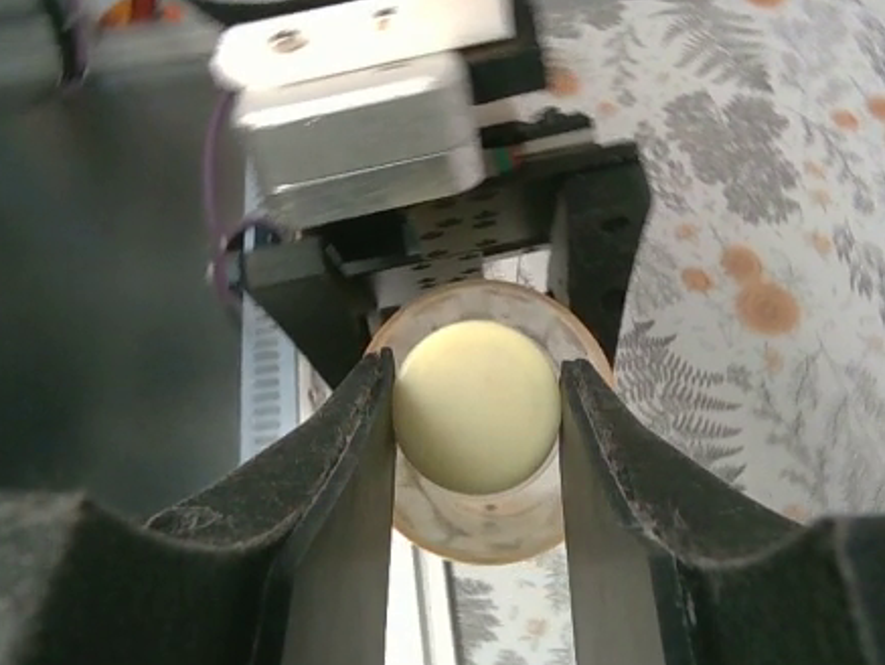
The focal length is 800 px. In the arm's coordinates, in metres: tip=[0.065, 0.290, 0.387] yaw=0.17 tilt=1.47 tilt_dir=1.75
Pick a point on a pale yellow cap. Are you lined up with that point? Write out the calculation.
Pale yellow cap: at (474, 402)
Going straight down, the gripper lands at: (482, 373)
Error right in the image ≈ -0.001 m
Error up in the image ≈ -0.010 m
Image right, in the arm's axes = (cos(yaw), sin(yaw)) = (cos(0.17), sin(0.17)) = (0.986, 0.169)
Image up, in the arm's axes = (-sin(yaw), cos(yaw)) = (-0.169, 0.986)
Move = error right × image right + error up × image up = -0.001 × (0.986, 0.169) + (-0.010) × (-0.169, 0.986) = (0.001, -0.010) m
Goal = tip + move = (0.065, 0.290) + (0.001, -0.010) = (0.066, 0.280) m
Length of the move = √(0.001² + (-0.010)²) = 0.010 m
Lined up (within 0.02 m)? 0.010 < 0.02, so yes
